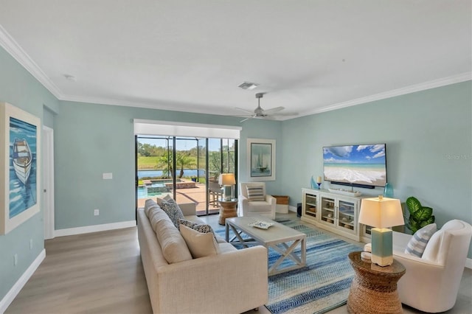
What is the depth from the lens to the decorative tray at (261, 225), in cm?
339.3
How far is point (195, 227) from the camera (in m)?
2.26
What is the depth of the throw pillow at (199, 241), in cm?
201.6
